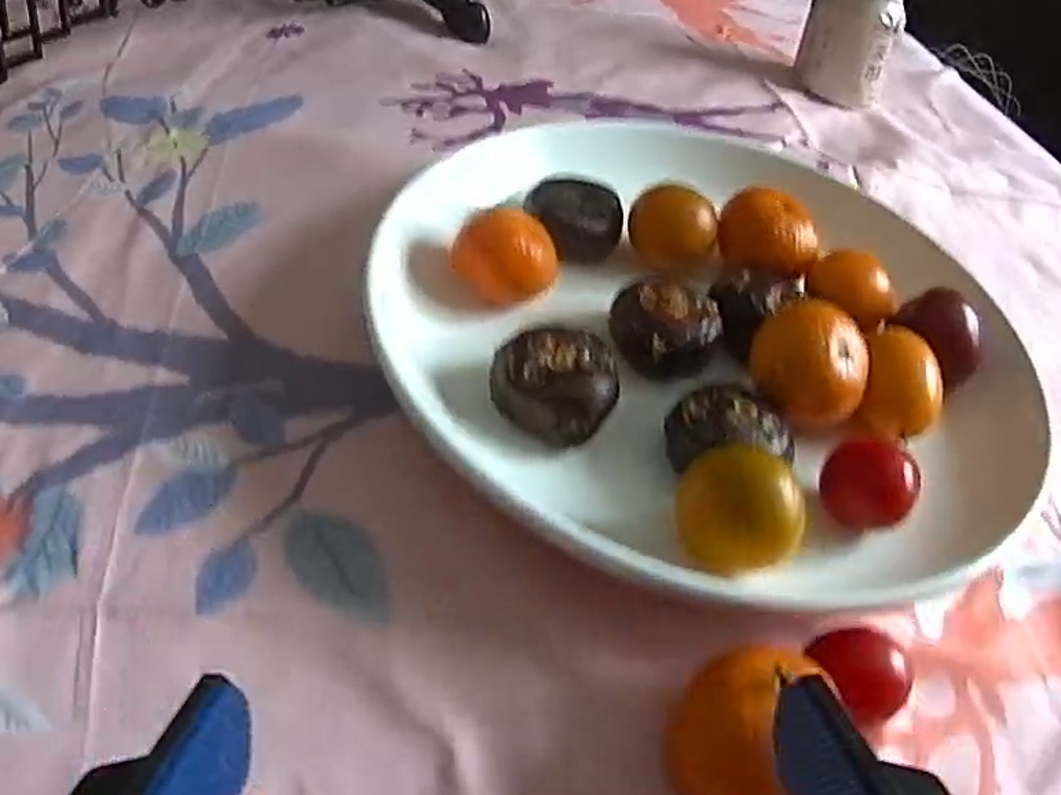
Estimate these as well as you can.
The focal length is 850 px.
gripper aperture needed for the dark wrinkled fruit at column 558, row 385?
1.5 in
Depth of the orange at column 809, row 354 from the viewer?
10.0 in
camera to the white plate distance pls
9.9 in
